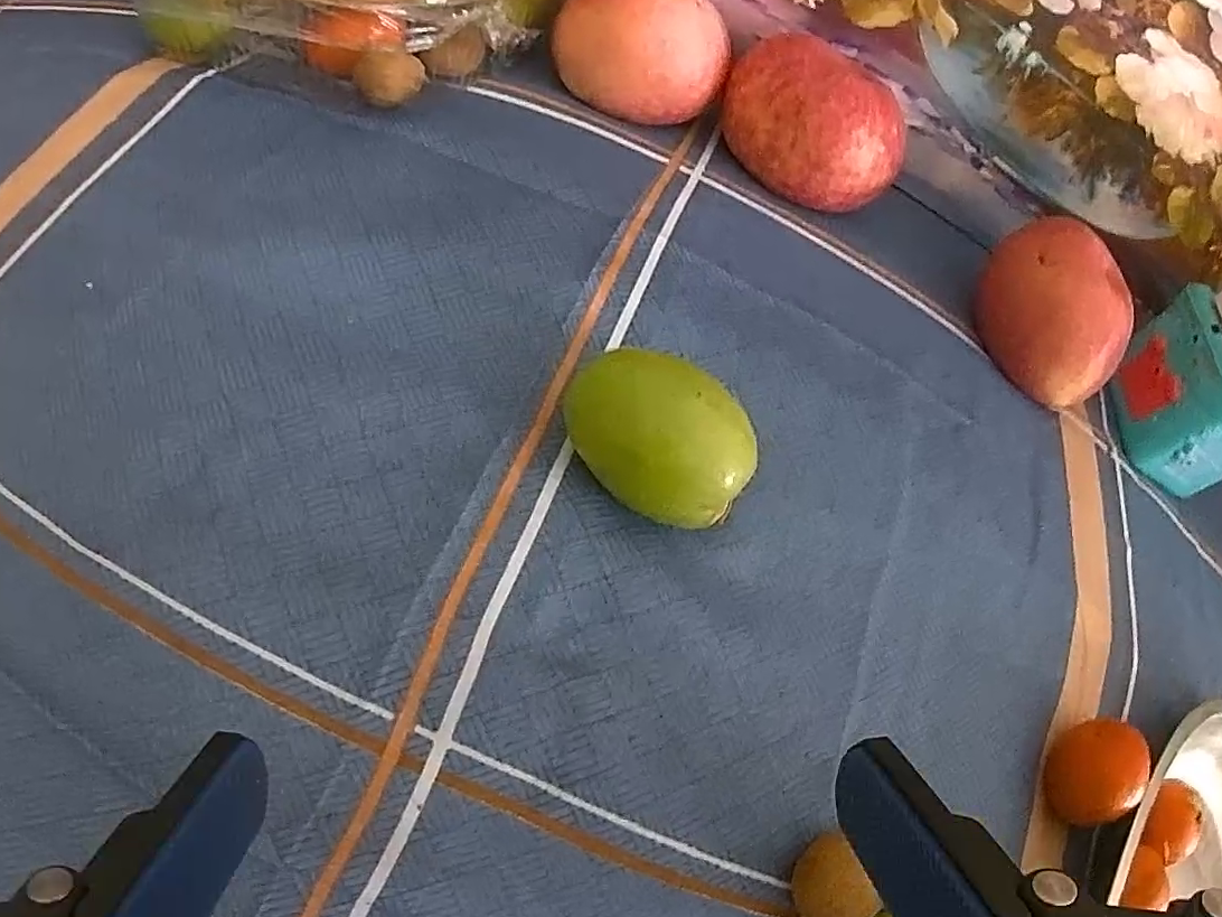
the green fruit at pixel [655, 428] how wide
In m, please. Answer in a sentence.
To fit around the green fruit at pixel [655, 428], the fingers should spread 0.048 m.
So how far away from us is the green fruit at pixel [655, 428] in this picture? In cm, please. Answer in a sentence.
The range from the camera to the green fruit at pixel [655, 428] is 15.5 cm.
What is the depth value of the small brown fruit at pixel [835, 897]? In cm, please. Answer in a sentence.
The range from the camera to the small brown fruit at pixel [835, 897] is 13.5 cm.
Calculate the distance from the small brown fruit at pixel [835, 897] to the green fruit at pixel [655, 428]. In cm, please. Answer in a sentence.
Taking depth into account, the small brown fruit at pixel [835, 897] and the green fruit at pixel [655, 428] are 11.9 cm apart.
